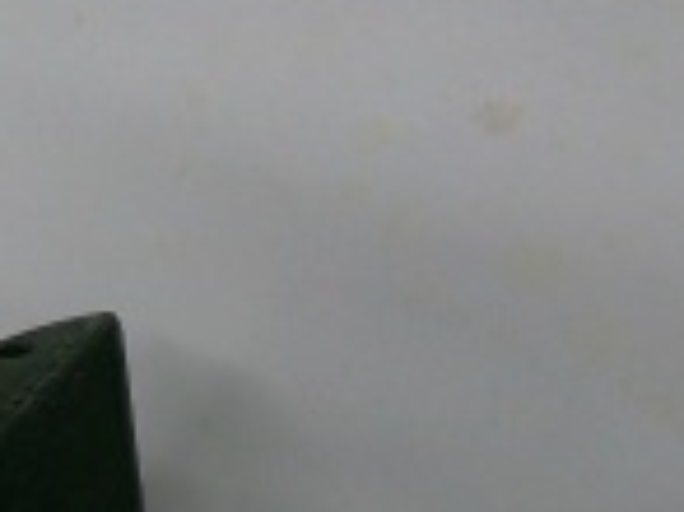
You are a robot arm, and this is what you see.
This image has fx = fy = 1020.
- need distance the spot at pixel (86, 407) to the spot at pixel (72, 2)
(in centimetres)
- 7.5 cm
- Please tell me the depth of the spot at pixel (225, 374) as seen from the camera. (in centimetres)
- 11.1 cm
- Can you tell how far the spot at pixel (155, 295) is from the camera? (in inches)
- 4.6 in
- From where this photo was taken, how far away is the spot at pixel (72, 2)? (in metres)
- 0.141 m
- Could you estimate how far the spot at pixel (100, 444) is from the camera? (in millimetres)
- 84 mm
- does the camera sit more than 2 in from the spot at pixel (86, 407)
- yes
